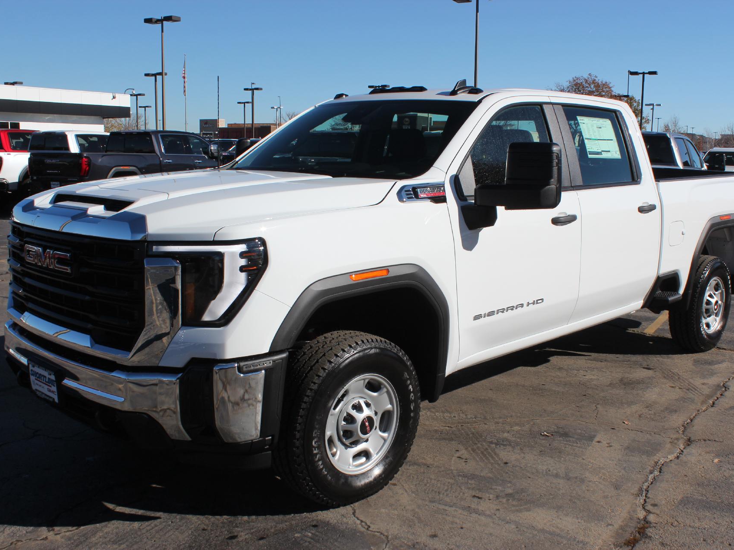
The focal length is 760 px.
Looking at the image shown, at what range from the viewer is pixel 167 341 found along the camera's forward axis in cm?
298

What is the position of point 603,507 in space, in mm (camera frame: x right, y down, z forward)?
(1107, 1090, 3531)

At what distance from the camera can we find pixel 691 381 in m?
5.54

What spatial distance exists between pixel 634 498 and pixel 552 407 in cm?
130

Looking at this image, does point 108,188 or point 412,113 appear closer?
point 108,188

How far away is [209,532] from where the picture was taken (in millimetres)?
3320

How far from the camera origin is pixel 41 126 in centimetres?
5638

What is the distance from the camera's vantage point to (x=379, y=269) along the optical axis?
3.46 metres

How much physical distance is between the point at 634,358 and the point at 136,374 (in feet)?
14.5

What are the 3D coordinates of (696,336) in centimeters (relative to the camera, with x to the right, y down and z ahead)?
(268, 50, 611)

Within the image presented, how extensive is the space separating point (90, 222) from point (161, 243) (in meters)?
0.40

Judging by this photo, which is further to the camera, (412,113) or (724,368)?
(724,368)

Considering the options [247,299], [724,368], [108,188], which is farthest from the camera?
[724,368]

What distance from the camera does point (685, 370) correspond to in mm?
5821

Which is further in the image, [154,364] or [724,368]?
[724,368]

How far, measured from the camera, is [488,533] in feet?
10.8

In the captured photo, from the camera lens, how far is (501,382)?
5469 millimetres

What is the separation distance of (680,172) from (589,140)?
2.74m

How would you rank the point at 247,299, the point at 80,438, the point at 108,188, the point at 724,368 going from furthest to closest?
the point at 724,368
the point at 80,438
the point at 108,188
the point at 247,299

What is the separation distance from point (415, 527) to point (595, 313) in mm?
2271

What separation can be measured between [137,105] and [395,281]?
71644 millimetres

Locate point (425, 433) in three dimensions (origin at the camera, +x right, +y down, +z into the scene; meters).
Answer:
(0.34, 0.93, 4.45)

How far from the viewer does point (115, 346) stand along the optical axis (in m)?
3.15
